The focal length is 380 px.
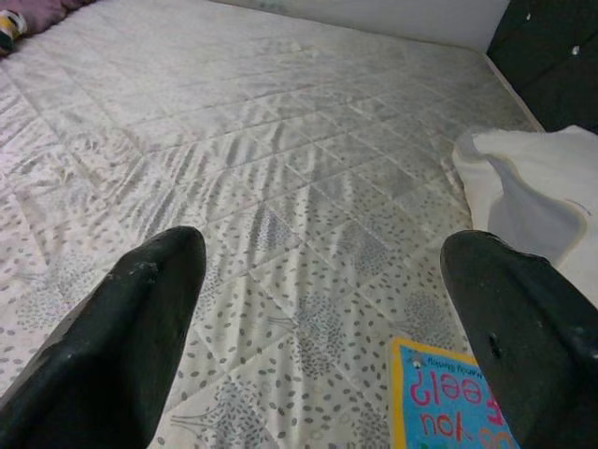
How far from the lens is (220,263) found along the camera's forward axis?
0.50m

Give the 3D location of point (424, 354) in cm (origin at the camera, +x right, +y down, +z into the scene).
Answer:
(14.6, 15.5, 45.4)

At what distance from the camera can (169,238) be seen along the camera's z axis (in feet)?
0.29

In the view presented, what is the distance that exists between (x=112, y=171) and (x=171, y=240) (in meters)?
0.58

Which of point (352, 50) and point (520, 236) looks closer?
point (520, 236)

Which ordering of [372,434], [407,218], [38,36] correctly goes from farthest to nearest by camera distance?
[38,36]
[407,218]
[372,434]

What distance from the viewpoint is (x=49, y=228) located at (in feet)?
1.64

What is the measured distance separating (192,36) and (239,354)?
0.92m

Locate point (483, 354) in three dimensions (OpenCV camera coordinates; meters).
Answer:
(0.040, 0.029, 0.083)

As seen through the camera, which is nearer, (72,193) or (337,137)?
(72,193)

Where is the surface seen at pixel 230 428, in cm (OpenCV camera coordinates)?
(-6.9, 19.5, 36.2)

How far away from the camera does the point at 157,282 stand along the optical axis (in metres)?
0.07

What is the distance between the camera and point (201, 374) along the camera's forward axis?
0.40m

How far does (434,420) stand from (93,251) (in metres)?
0.45

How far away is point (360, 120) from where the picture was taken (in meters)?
0.84

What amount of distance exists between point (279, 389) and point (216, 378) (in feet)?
0.22

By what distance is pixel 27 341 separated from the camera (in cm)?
39.2

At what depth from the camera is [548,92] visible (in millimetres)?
945

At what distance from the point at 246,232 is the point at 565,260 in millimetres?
397

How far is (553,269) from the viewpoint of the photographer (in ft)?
0.24

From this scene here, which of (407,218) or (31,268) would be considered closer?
(31,268)

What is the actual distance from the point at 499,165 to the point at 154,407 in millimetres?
621

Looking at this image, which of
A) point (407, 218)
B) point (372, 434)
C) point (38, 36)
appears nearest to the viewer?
point (372, 434)
